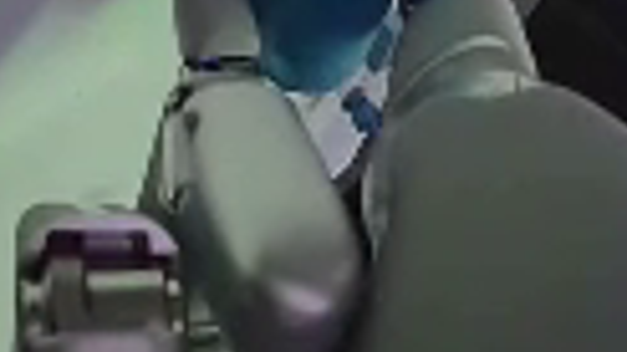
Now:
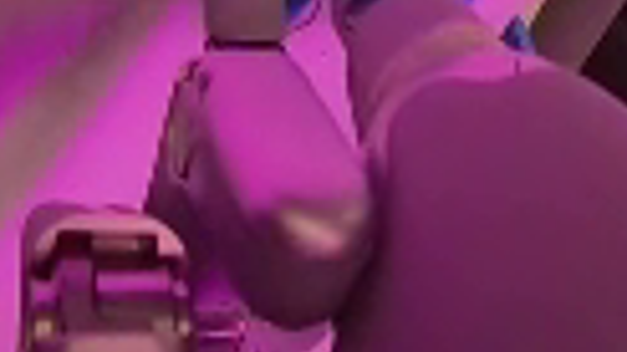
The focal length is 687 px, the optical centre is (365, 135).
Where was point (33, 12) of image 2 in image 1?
out of view
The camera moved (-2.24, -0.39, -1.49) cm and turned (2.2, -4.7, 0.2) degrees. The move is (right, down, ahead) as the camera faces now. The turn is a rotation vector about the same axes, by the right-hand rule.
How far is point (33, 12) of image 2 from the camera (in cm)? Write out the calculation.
In image 1: out of view, so can't triangulate
Depth ≈ 10.7 cm
